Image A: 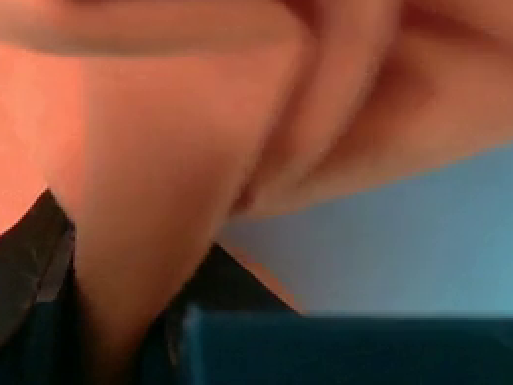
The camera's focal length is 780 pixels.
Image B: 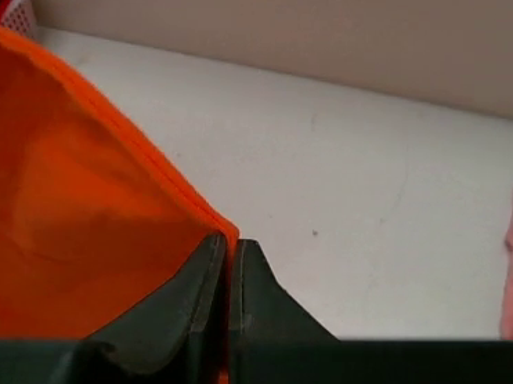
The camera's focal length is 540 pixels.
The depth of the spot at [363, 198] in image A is 18.1 centimeters.
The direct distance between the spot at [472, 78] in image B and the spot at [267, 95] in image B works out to 25.3 centimeters.
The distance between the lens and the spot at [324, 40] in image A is 12.6 centimeters.
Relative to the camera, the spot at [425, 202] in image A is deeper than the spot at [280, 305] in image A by 8.9 centimeters.
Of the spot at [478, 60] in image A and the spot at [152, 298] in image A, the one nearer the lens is the spot at [152, 298] in image A.
